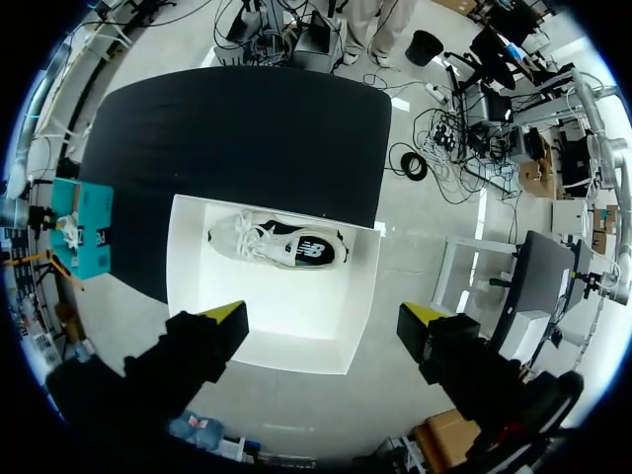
<question>Suppose the frame were flipped horizontally; would the sneaker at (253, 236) then be leftward of the shoe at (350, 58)?</question>
<answer>No</answer>
<question>If this photo were flipped left-to-right, would the sneaker appear to the left or right of the shoe?</question>
<answer>Right</answer>
<question>Suppose you list the objects from nearest to farthest relative to the camera. Is the shoe listed later than the sneaker?</question>
<answer>Yes</answer>
<question>If a loop walks image rows from top to bottom, which of the shoebox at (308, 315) or the sneaker does it hit last?</question>
<answer>The shoebox</answer>
<question>Suppose a radar at the camera lens pinged once. Would the echo off the shoe arrive before the echo off the shoebox?</question>
<answer>No</answer>
